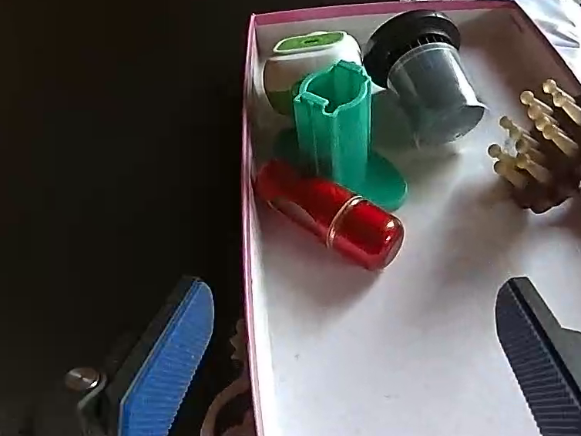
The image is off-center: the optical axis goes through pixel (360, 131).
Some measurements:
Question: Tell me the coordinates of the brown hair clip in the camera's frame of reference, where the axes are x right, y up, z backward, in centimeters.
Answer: (9.2, 0.0, -20.0)

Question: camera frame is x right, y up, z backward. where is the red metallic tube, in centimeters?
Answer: (-1.0, -2.6, -20.1)

